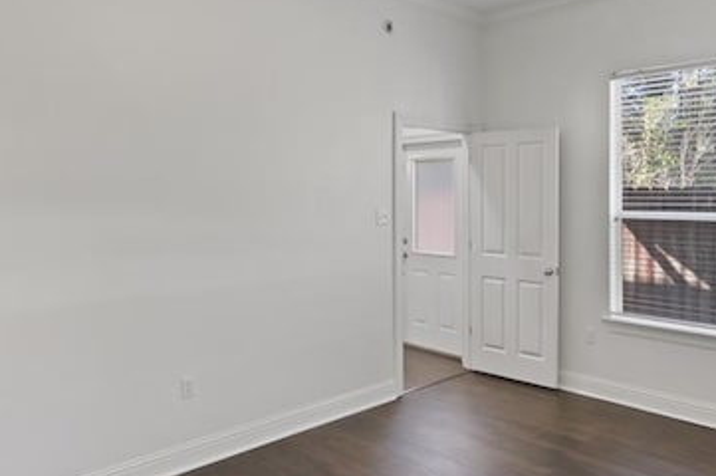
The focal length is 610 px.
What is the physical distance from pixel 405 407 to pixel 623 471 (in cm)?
161

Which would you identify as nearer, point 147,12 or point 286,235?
point 147,12

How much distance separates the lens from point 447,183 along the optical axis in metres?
5.91

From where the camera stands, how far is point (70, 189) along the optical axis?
10.4ft

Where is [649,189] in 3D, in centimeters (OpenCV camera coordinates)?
(207, -34, 407)

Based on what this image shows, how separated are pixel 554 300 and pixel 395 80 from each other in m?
2.07

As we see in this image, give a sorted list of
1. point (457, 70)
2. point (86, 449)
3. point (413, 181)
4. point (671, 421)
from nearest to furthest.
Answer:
1. point (86, 449)
2. point (671, 421)
3. point (457, 70)
4. point (413, 181)

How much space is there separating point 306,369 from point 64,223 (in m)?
1.71

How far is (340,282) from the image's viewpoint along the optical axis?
14.0 feet

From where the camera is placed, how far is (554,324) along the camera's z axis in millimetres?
4570

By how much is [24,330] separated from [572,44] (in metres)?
3.93

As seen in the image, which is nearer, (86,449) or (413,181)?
(86,449)

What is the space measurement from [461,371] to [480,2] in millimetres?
3076

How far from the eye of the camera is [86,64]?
318cm

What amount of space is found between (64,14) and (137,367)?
1802mm

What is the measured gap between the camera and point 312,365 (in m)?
4.14

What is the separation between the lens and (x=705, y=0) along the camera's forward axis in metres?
3.65

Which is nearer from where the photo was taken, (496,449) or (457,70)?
(496,449)

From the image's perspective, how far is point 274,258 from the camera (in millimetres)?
3933

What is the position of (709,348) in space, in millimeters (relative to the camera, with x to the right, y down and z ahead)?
(2302, 724, 3761)

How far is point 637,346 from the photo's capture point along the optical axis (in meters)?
4.16

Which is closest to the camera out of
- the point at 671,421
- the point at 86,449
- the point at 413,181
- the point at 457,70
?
the point at 86,449

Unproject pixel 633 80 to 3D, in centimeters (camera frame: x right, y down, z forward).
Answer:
(199, -114, 412)
